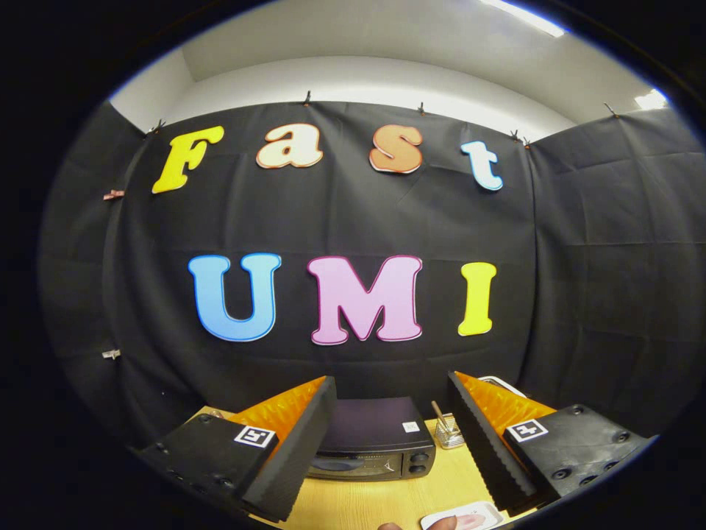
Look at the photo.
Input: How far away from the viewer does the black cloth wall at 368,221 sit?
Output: 81.6 centimeters.
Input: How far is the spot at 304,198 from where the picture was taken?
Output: 80.3 centimeters.
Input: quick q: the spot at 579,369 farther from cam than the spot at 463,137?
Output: No.
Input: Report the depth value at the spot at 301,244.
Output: 76.9 centimeters.
